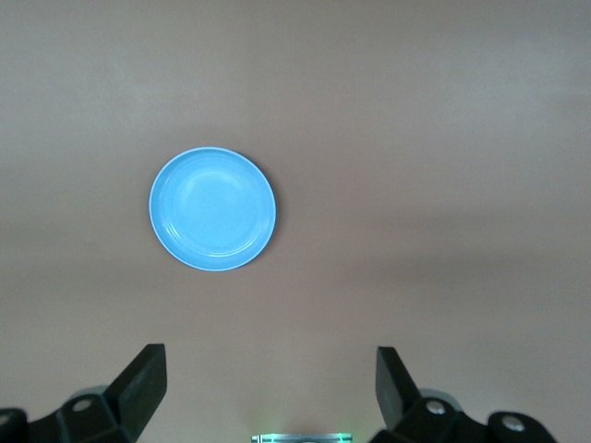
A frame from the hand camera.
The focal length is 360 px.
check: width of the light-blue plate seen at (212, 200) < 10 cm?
no
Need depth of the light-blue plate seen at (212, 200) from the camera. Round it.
58 cm
